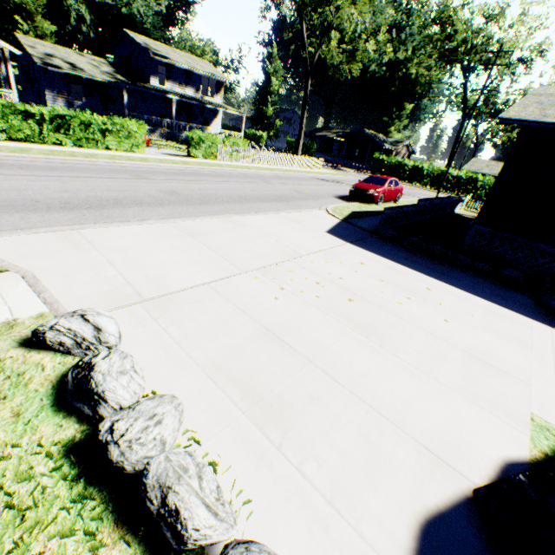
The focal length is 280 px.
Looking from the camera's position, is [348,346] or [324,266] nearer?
[348,346]

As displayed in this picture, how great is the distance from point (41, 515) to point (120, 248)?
15.6 feet

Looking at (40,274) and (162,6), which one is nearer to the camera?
(40,274)

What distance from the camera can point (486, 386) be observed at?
4.13 meters

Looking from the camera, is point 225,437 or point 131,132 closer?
point 225,437

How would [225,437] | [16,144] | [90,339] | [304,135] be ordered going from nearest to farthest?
[225,437]
[90,339]
[16,144]
[304,135]

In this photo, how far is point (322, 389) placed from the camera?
3.50 metres

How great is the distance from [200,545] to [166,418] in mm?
925

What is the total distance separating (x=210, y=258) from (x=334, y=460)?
4588mm

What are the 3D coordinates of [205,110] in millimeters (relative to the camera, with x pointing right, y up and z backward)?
(-9826, 22653, -37656)

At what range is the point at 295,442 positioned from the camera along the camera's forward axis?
282 centimetres

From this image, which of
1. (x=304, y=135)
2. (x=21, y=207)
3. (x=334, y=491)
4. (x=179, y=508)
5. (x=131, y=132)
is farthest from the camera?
(x=304, y=135)

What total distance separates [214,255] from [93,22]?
5473 centimetres

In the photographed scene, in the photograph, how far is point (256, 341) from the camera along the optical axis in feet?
13.4

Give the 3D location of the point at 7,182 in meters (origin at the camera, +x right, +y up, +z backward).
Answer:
(-8.11, 2.85, -8.34)

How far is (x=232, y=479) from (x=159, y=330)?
2.20 m

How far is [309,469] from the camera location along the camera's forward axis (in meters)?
2.62

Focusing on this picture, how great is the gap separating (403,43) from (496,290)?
82.7 meters

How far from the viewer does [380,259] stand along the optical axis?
8.36 m

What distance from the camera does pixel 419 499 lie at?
101 inches

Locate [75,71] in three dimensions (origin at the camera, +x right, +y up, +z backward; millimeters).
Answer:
(-18995, 19320, -26031)

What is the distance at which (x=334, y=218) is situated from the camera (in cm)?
1198

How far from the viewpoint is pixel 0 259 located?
4555mm
